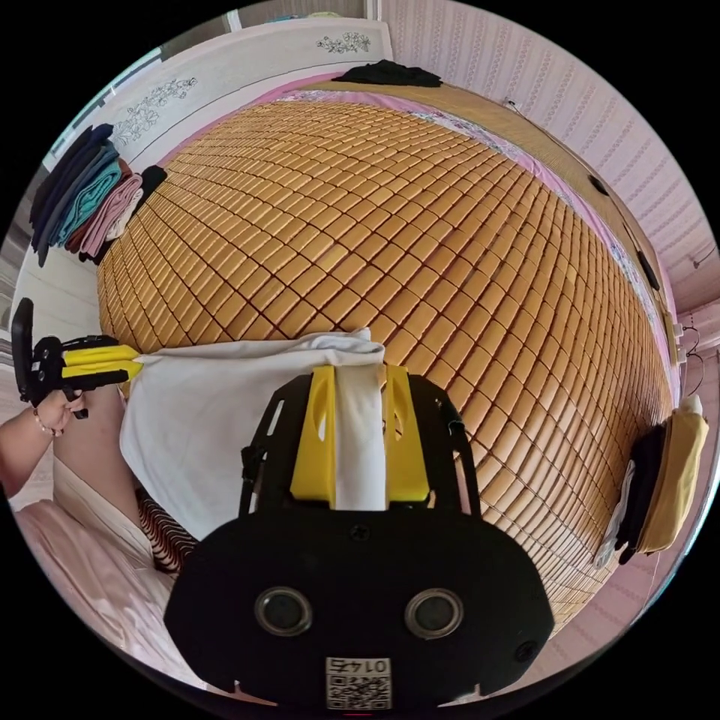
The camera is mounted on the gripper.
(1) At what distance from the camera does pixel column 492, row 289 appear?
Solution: 20.1 centimeters.
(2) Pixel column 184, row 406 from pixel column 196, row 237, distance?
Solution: 24.1 centimeters.
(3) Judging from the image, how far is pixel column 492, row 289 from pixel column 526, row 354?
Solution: 8.2 centimeters.
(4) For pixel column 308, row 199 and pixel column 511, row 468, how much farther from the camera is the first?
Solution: 5.6 centimeters.
